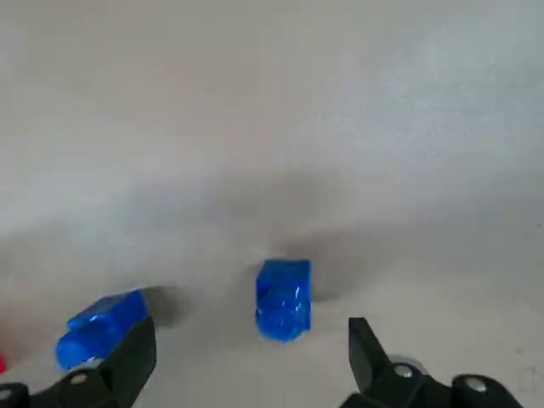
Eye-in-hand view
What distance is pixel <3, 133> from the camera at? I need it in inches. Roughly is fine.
9

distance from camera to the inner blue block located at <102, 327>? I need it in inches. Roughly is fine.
8

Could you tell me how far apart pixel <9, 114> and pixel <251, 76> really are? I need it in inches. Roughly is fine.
7

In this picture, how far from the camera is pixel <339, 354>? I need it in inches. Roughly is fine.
9

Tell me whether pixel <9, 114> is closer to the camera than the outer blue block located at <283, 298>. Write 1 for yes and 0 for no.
0

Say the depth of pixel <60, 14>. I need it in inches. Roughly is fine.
9

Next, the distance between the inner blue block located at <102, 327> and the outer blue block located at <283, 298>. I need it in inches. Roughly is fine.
5

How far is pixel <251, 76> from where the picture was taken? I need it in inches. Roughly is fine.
8

